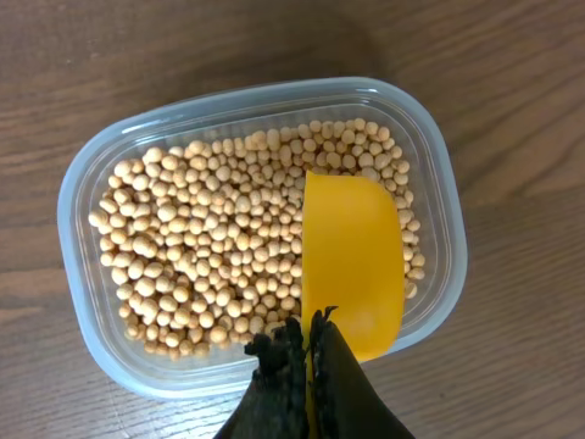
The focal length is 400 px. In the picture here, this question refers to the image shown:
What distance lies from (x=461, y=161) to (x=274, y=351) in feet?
0.652

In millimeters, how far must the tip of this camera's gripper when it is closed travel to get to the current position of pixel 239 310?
86

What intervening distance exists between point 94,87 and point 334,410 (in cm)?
22.7

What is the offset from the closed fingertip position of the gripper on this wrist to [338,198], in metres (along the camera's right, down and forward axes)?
(0.013, -0.041, 0.025)

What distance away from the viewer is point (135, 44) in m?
0.225

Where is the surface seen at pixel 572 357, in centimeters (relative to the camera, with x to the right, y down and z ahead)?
(17.6, 8.7, 24.5)

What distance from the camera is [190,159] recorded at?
0.180 metres

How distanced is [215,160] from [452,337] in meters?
0.175

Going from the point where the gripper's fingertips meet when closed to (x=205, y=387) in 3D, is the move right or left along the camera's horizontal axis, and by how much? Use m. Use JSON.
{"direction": "left", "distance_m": 0.035}

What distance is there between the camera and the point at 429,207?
6.88 inches

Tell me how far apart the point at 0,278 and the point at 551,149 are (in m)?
0.334

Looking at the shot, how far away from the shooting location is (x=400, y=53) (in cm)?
23.7

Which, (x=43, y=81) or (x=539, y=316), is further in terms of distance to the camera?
(x=539, y=316)

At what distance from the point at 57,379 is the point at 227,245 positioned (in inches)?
5.30

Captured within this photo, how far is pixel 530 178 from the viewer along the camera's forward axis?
0.796 ft

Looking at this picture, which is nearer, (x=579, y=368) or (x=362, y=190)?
(x=362, y=190)

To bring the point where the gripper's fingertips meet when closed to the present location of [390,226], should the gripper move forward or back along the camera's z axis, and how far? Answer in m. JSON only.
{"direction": "forward", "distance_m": 0.023}

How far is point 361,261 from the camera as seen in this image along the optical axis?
11.2 centimetres

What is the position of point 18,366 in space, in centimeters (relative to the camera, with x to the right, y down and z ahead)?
(-15.3, 8.2, 22.1)

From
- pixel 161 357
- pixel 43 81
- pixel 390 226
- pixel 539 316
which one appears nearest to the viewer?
pixel 390 226

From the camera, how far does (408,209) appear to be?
18.1 cm

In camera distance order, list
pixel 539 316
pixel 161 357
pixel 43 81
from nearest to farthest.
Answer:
pixel 161 357, pixel 43 81, pixel 539 316

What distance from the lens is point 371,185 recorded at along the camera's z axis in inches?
4.95

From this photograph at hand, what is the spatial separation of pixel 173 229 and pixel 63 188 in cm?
4.5

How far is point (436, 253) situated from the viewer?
174mm

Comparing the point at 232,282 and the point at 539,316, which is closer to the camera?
the point at 232,282

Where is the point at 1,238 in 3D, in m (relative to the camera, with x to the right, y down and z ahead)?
(-0.162, 0.011, 0.220)
